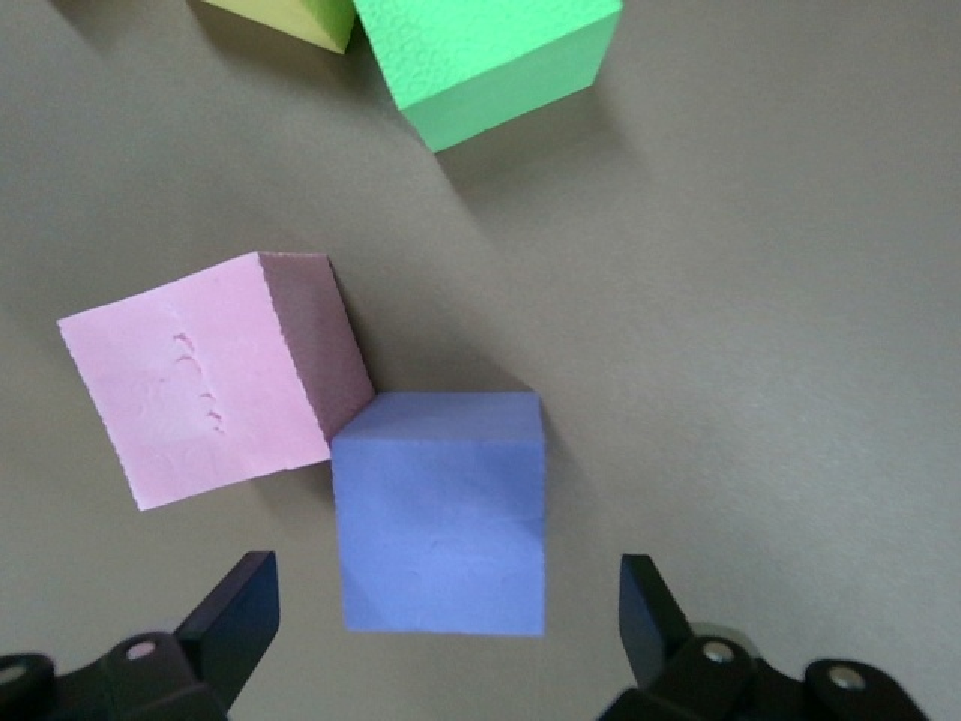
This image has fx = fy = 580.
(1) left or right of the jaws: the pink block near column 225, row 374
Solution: Left!
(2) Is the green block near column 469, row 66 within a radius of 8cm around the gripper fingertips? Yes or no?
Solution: no
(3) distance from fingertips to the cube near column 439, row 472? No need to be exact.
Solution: That's about 3cm.
